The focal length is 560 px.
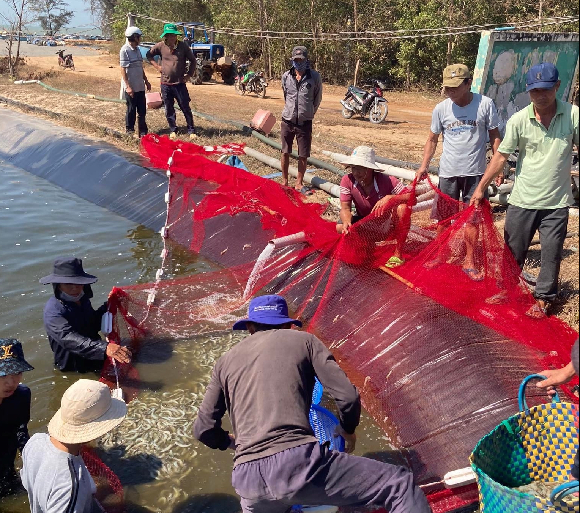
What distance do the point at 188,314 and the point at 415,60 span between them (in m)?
17.6

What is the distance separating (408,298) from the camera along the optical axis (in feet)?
14.7

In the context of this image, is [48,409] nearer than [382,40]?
Yes

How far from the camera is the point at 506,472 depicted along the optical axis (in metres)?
2.98

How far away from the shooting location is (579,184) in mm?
2855

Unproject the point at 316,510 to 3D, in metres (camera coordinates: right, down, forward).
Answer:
(0.13, 1.25, 2.72)

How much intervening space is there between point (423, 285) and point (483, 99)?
1.94m

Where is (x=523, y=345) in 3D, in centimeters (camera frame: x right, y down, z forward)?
(166, 63, 396)

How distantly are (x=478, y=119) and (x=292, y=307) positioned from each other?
244cm

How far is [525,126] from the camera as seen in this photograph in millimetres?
4219

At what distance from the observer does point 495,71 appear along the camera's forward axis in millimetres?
7898

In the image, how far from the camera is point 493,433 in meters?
2.88

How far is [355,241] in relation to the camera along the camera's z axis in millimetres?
4863

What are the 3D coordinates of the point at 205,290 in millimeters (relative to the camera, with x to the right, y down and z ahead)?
(-838, 333, 5520)

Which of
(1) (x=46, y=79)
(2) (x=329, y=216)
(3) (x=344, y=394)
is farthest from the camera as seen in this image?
(1) (x=46, y=79)

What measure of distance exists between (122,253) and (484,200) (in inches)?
182

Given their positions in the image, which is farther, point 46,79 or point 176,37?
point 46,79

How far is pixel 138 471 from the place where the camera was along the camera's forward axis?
3.71m

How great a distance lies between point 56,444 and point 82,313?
183 centimetres

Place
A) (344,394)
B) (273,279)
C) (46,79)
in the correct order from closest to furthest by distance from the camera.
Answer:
(344,394)
(273,279)
(46,79)

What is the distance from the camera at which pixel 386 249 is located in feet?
16.2

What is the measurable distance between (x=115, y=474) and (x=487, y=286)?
9.94ft

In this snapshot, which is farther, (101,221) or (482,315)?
(101,221)
